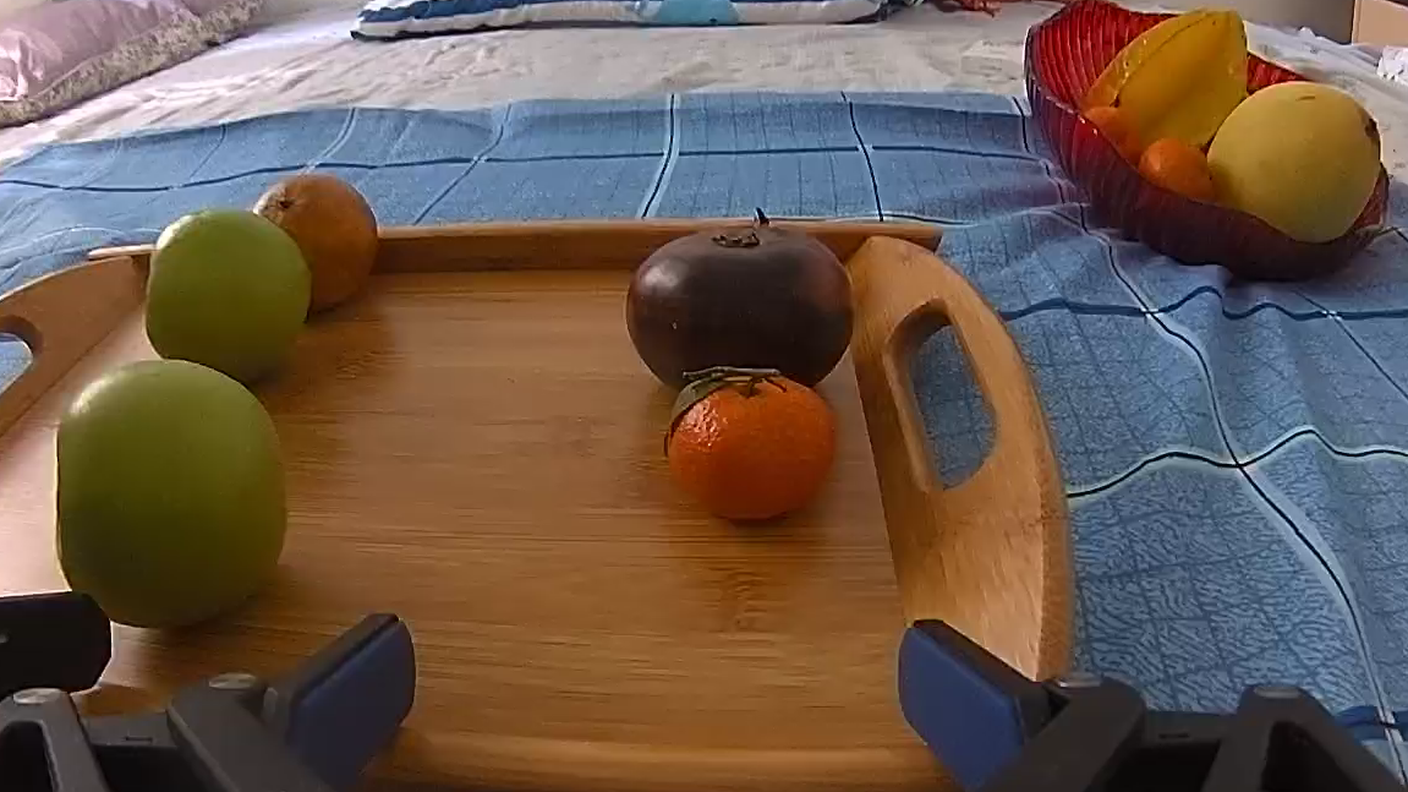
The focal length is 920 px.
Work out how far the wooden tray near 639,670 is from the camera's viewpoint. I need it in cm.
18.4

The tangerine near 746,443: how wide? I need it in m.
0.040

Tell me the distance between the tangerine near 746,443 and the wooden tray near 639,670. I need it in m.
0.058

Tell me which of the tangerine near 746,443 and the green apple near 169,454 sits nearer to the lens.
green apple

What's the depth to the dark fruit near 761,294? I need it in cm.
24.1

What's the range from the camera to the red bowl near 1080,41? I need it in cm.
45.4

